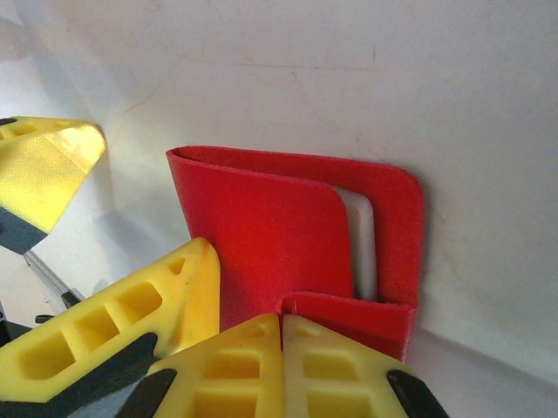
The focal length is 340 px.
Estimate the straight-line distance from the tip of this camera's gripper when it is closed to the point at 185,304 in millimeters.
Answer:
28

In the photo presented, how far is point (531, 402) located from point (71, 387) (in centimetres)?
10.4

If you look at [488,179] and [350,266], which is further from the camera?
[350,266]

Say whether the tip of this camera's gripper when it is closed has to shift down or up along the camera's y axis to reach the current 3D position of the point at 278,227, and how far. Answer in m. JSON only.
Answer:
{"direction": "up", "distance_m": 0.029}

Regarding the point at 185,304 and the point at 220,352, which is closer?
the point at 220,352

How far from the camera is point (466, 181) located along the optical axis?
0.066 metres

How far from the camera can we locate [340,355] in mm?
72

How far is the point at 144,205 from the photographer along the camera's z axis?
17.0 cm

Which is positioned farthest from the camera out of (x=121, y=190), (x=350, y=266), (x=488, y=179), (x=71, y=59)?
(x=121, y=190)

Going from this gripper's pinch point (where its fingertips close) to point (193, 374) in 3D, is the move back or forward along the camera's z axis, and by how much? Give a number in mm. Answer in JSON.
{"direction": "back", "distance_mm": 31}

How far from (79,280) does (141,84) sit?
12.43 inches

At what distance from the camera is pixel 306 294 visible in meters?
0.093

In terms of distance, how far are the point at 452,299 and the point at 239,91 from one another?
0.076 metres

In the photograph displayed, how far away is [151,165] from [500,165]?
128 mm

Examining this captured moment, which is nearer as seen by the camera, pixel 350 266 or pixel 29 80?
pixel 350 266

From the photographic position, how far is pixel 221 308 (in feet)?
0.430

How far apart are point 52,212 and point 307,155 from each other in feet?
0.495

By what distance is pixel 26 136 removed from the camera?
0.493 feet

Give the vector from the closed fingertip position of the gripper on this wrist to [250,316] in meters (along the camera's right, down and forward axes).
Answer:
(-0.011, 0.004, 0.026)

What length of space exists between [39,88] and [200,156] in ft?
0.501

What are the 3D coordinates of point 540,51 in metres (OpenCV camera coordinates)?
(0.040, -0.024, 0.051)

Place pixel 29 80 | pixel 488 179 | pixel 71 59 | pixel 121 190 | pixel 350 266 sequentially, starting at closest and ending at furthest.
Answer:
pixel 488 179 → pixel 350 266 → pixel 71 59 → pixel 121 190 → pixel 29 80

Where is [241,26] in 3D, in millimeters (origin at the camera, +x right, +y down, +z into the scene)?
(-9, -46, 86)

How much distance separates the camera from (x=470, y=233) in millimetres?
70

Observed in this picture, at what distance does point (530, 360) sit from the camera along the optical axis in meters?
0.073

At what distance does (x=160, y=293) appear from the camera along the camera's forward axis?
0.095m

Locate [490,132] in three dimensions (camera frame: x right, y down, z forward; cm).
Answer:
(3.8, -1.4, 6.0)
